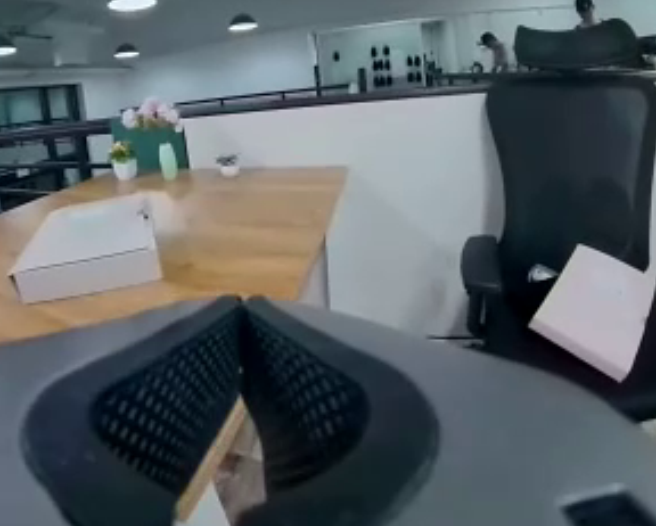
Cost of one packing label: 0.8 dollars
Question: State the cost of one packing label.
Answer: One packing label costs 0.8 dollars.

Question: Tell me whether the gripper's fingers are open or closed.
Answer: The gripper's fingers look closed, with their tips meeting.

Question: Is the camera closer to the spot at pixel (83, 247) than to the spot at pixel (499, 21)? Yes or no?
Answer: yes

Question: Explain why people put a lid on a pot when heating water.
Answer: A lid traps heat and steam, so the water boils faster and uses less energy.

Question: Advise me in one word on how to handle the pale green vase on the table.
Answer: Gently

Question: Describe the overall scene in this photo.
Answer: This is an indoor space that looks like an office, with a wooden table, a black mesh chair and a white partition wall. Flowers and small plants stand at the back of the table, and there are pale boxes on the table and the chair. Dark, perforated gripper fingers fill the foreground.

